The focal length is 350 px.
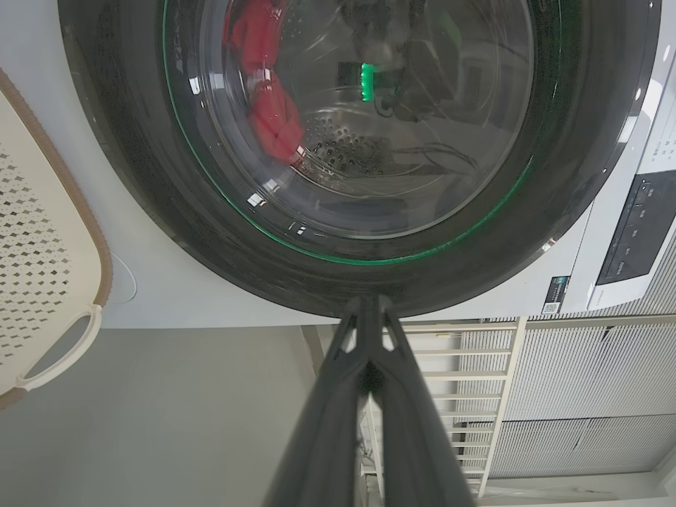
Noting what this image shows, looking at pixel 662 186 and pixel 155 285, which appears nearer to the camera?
pixel 662 186

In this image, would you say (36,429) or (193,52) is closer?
(193,52)

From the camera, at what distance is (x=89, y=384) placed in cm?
57.5

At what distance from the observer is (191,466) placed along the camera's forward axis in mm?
841

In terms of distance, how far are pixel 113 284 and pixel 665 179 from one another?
2.215ft

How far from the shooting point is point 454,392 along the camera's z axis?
1.712 metres

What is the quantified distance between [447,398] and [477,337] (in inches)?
15.49

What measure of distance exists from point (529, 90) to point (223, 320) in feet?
1.475

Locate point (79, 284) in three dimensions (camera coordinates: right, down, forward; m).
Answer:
(-0.313, 0.039, 0.447)

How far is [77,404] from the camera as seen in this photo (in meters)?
0.554

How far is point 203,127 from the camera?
36.3cm

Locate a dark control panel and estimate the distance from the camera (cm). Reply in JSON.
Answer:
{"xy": [643, 225], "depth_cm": 34.0}

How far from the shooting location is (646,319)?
1.432m

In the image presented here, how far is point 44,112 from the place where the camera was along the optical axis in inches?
15.13

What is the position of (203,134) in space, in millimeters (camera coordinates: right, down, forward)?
(-133, -118, 366)

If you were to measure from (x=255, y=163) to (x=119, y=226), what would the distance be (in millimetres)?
193

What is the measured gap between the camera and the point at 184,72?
33.5 cm

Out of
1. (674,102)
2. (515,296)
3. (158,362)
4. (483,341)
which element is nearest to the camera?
(674,102)
